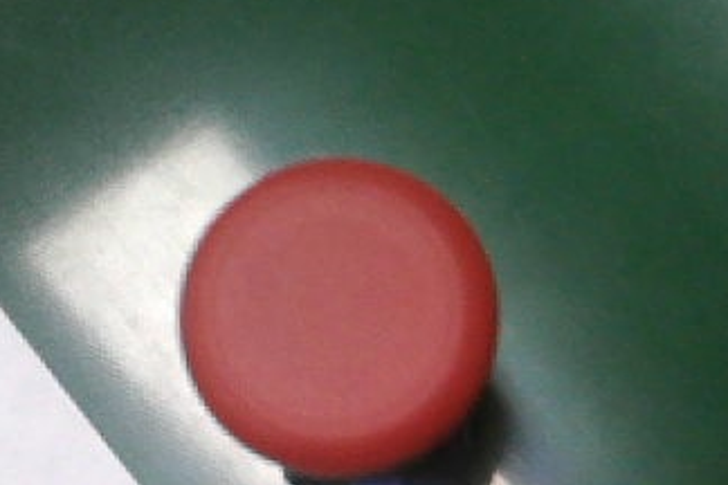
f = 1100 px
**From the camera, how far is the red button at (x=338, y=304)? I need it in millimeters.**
I'd say 126 millimeters.

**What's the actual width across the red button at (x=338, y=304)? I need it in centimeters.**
3.6 centimeters

